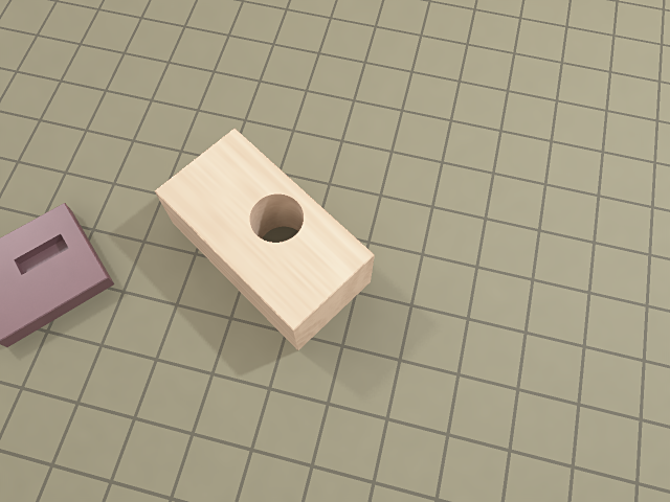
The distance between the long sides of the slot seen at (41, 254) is 1.1 cm.
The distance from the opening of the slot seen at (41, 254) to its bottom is 0.6 cm.
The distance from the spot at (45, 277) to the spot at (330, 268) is 15.3 cm.
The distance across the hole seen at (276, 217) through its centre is 2.7 cm.
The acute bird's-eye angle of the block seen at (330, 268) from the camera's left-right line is 45°.
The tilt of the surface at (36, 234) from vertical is 90°.
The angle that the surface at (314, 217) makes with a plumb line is 90°.
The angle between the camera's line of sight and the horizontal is 67°.
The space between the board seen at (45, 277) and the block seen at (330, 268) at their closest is 4.4 cm.
